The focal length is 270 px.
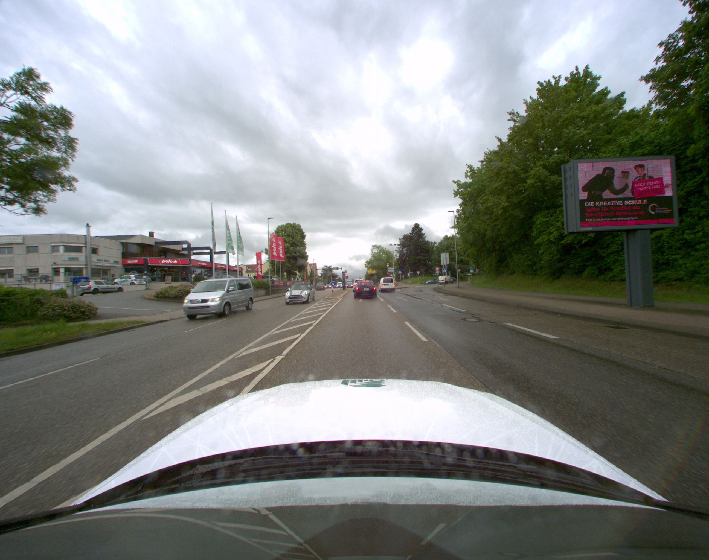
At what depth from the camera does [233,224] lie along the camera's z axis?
28.5 meters

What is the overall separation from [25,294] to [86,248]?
30998mm

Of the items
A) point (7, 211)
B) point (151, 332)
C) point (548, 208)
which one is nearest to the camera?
point (7, 211)

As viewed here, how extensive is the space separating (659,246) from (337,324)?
17748 mm

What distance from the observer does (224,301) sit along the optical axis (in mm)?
13192

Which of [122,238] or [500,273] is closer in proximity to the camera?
[500,273]

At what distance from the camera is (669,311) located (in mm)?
8886

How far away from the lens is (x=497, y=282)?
109 feet

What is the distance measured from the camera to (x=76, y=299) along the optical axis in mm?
13500

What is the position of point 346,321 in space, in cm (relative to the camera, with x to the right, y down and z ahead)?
(-45, 157, 968)

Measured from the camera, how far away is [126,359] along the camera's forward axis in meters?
5.88

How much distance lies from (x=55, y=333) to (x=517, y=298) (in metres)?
20.8

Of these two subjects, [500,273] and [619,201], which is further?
[500,273]

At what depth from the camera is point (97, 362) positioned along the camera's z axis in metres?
5.79

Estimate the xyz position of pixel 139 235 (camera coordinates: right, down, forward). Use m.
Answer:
(-34.58, -6.67, 41.74)

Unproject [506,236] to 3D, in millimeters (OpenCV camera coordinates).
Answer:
(14146, -3934, 25420)

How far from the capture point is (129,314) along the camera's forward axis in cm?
1534

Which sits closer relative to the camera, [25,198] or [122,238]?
[25,198]

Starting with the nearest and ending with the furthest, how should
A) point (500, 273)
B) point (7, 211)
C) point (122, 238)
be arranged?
point (7, 211)
point (500, 273)
point (122, 238)

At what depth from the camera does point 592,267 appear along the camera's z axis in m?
18.1

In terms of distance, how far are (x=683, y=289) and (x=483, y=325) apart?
12.2 metres

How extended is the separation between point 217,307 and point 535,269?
2731 cm

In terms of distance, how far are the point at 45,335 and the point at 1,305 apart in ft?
19.4
